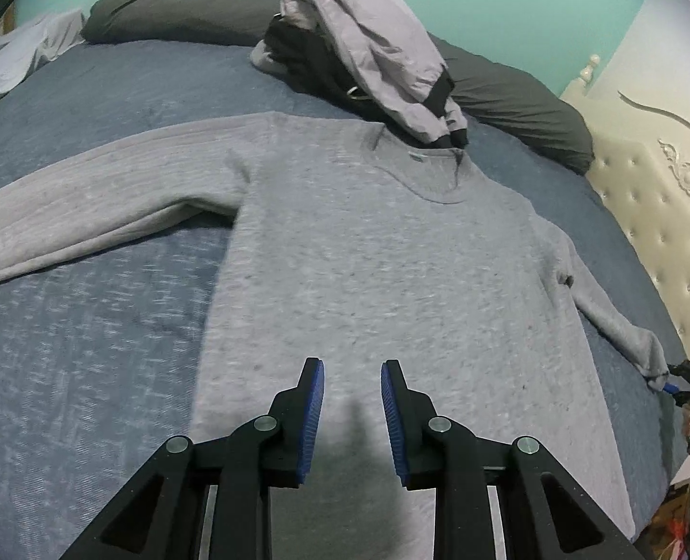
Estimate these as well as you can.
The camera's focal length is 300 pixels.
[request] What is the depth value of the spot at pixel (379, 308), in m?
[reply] 0.238
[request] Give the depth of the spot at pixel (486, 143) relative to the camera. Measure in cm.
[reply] 64.5
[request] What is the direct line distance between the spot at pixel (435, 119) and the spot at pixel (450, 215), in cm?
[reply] 22.9
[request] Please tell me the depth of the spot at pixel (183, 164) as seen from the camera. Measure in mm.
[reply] 245
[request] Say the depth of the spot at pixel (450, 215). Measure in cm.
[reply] 35.5
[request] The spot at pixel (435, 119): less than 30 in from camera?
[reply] Yes
